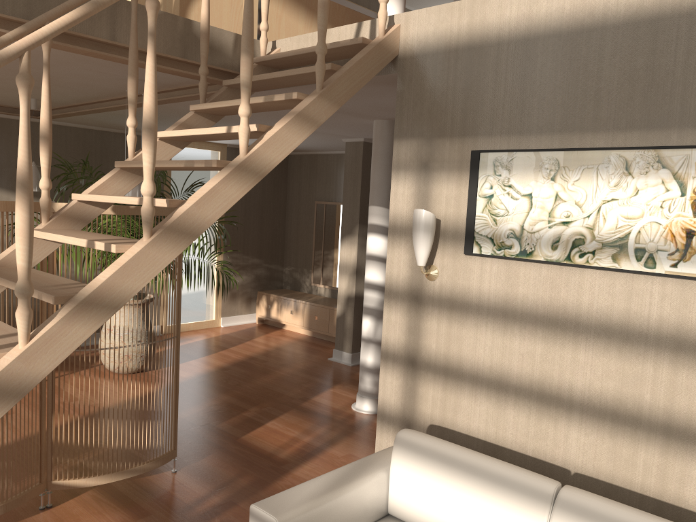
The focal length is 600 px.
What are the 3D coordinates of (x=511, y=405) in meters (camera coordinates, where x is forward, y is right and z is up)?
(2.74, 0.74, -0.66)

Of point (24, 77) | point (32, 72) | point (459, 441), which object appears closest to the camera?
point (24, 77)

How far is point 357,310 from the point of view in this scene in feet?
21.2

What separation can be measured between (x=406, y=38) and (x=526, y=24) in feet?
2.15

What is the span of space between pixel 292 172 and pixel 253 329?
2282mm

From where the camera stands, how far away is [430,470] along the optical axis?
97.9 inches

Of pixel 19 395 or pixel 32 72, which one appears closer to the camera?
pixel 19 395

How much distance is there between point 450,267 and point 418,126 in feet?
2.40

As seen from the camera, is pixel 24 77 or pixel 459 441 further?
pixel 459 441

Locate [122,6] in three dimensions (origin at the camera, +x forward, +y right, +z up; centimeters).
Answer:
(310, -116, 131)

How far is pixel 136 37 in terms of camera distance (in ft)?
9.98

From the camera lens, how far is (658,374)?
232 cm

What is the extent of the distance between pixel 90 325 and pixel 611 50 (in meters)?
2.22

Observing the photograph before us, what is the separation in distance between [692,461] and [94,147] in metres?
6.23

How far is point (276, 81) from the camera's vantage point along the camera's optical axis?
3210 millimetres

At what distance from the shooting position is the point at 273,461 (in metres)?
3.97

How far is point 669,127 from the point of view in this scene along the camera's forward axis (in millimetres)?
2264

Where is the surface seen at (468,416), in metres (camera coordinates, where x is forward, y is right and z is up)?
(2.89, 0.58, -0.75)

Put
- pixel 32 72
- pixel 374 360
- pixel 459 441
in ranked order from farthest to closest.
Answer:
pixel 374 360 > pixel 32 72 > pixel 459 441

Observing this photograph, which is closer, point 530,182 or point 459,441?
point 530,182

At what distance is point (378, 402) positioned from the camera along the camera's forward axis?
3.27m

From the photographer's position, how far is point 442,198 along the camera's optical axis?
2.95m

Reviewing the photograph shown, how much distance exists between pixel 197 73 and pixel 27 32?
3.30 ft
